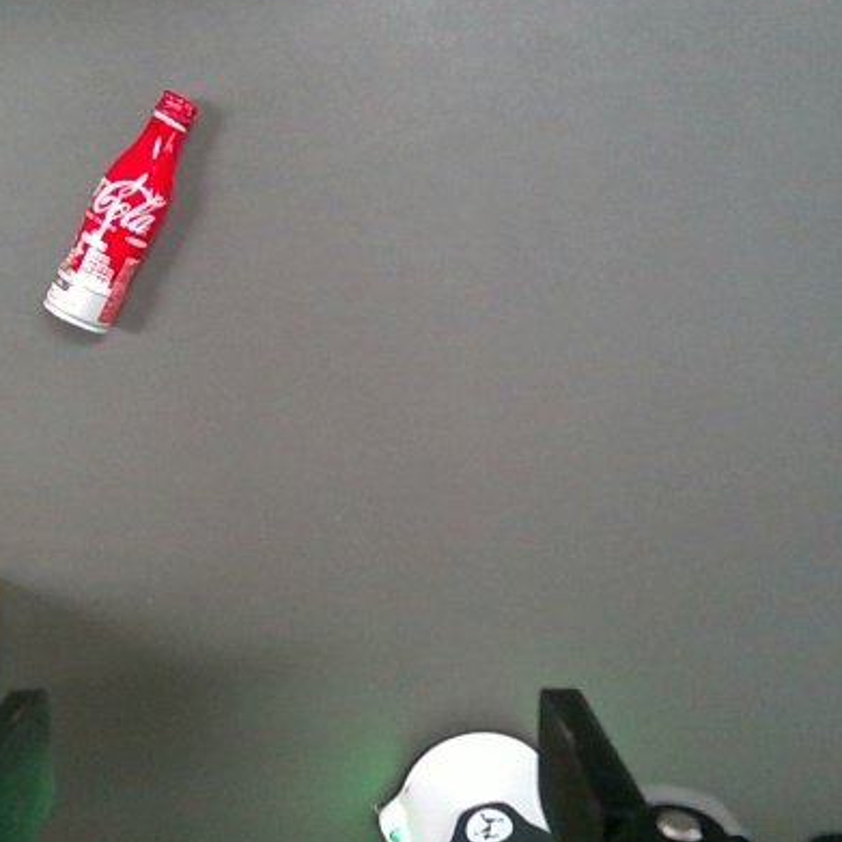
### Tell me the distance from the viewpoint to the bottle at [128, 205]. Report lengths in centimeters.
60.3

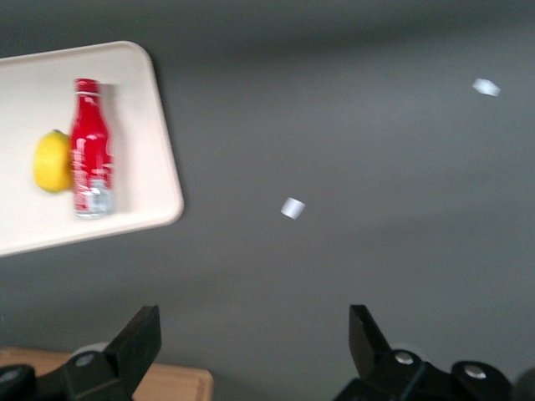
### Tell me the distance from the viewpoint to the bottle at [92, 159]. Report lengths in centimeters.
43.5

